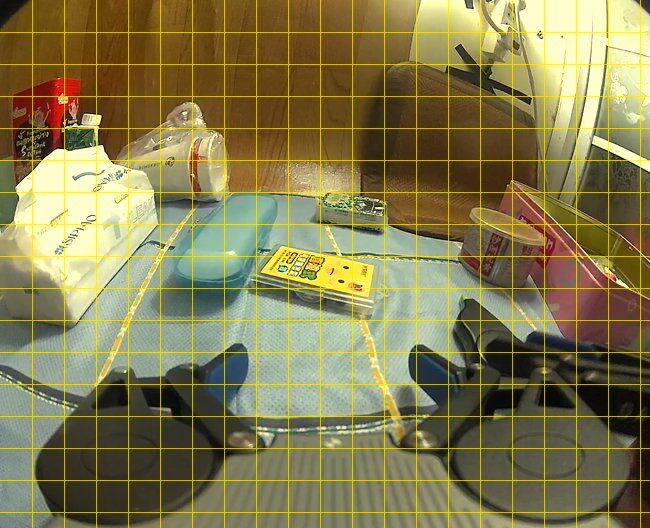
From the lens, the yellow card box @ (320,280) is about 0.202 metres away.
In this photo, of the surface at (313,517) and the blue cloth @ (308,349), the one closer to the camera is the surface at (313,517).
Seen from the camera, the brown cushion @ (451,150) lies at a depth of 0.423 metres.
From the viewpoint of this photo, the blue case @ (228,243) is 0.188 metres away.
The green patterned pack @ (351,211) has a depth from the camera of 0.304 metres.
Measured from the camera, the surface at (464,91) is 0.386 metres away.
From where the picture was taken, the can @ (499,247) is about 0.238 metres away.
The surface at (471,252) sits 0.265 metres from the camera.
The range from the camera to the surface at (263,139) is 0.398 metres.
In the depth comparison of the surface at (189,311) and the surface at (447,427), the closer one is the surface at (447,427).
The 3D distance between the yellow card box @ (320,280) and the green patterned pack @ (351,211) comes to 0.127 metres.
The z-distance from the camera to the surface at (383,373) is 0.154 metres.
